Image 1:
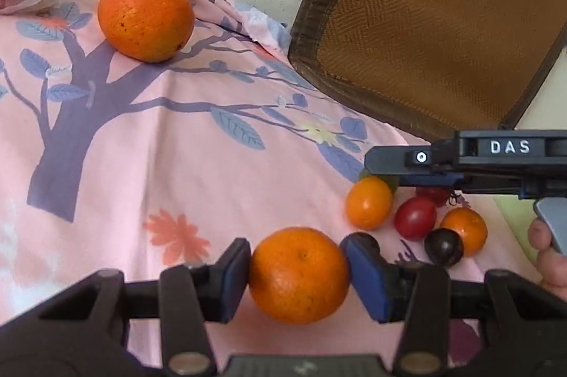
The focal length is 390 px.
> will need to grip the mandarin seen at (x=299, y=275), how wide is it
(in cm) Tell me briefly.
Measured across, the mandarin seen at (x=299, y=275) comes to 3.5 cm.
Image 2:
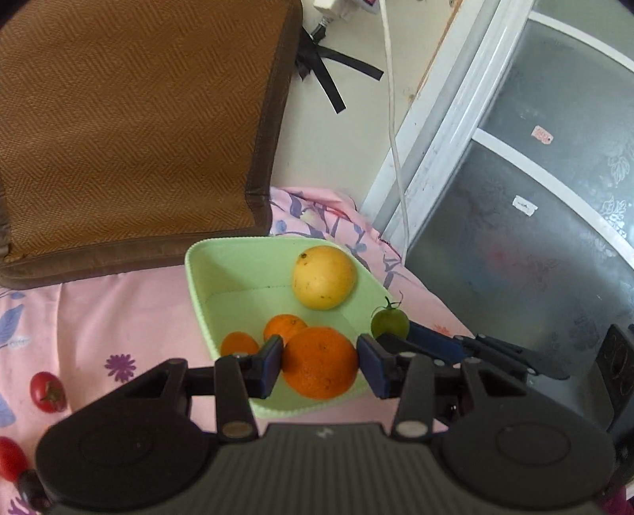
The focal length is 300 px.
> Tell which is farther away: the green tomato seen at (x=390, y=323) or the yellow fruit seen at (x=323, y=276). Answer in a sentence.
Between the green tomato seen at (x=390, y=323) and the yellow fruit seen at (x=323, y=276), the more distant from the lens is the yellow fruit.
